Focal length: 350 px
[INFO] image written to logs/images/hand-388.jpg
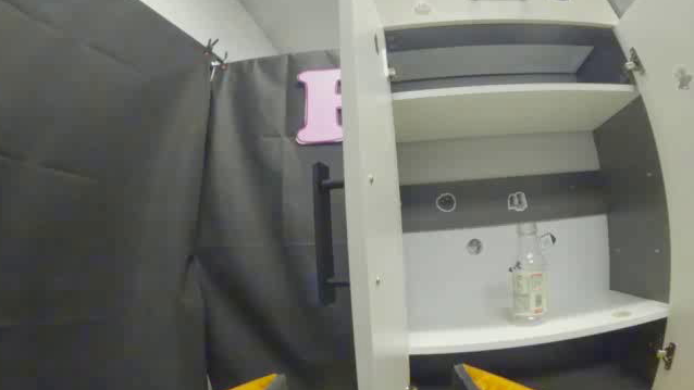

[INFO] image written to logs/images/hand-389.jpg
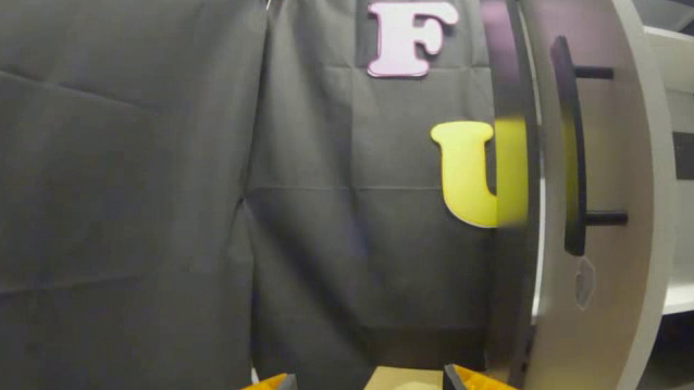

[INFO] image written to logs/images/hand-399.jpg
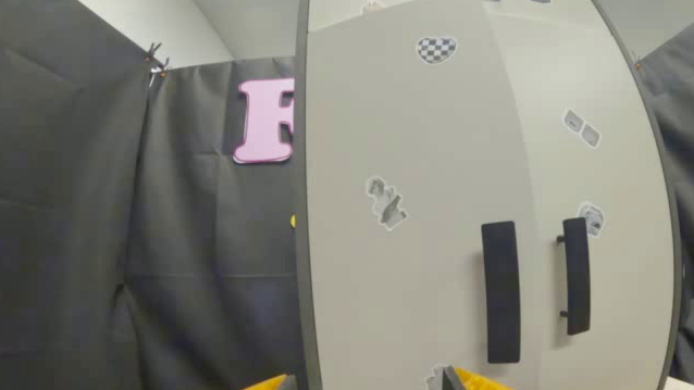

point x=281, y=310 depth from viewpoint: 880mm
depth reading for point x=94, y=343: 639mm
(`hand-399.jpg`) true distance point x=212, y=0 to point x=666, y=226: 3315mm
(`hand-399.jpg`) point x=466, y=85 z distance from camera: 376mm
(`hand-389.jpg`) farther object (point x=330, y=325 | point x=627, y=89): Point x=330, y=325
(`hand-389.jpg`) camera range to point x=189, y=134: 763mm
